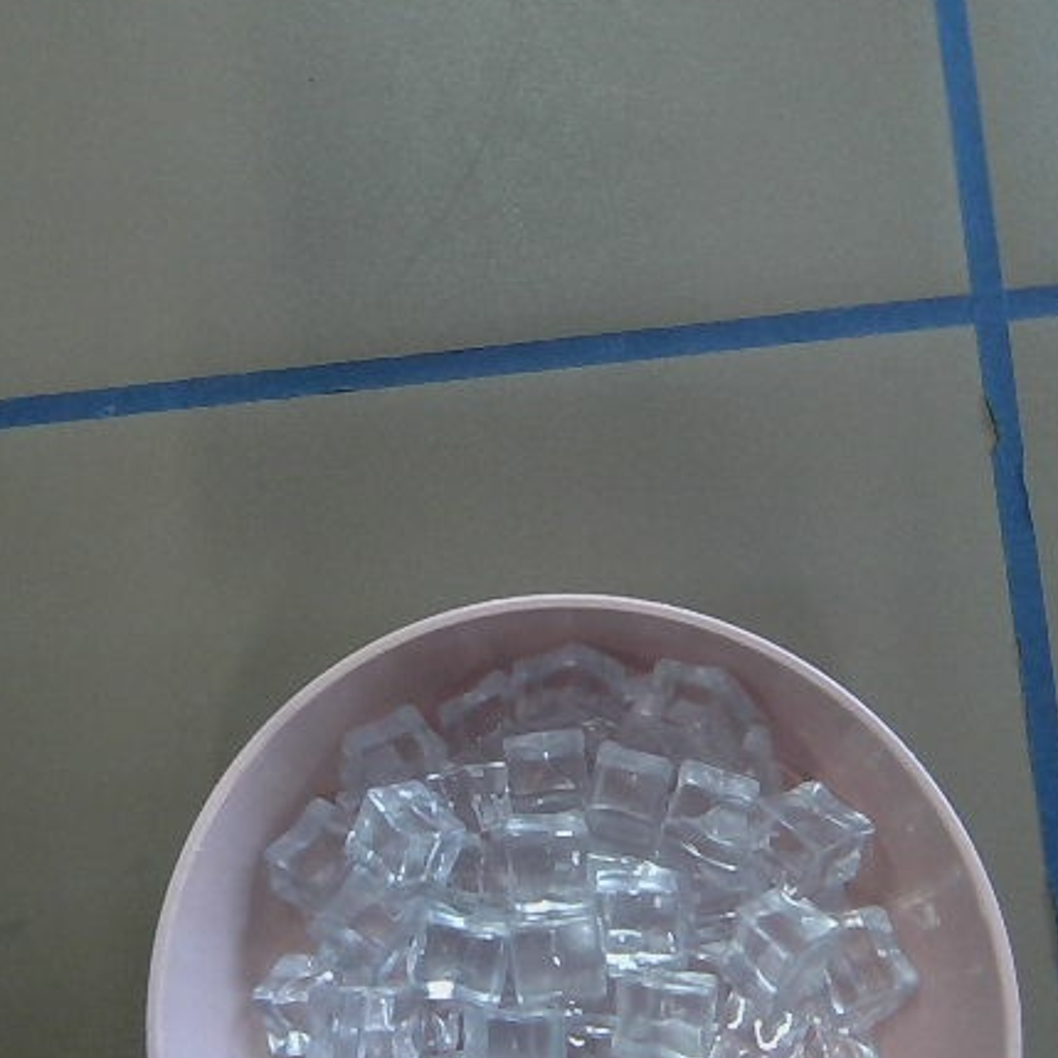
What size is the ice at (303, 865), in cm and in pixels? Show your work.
True span: about 2.9 cm
Edge pixels: (277, 894), (348, 819)
Apparent span = sqrt((348 - 277)^2 + (894 - 819)^2) = 103 px
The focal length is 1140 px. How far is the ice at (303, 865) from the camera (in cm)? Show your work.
Distance from the camera = focal length * true span / apparent span = 1140 * 2.9 / 103 = 32.1 cm
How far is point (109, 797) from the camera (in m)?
0.377
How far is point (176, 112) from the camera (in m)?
0.395
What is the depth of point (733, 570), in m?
0.368
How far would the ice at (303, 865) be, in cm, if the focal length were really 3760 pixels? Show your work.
Distance from the camera = focal length * true span / apparent span = 3760 * 2.9 / 103 = 105.9 cm
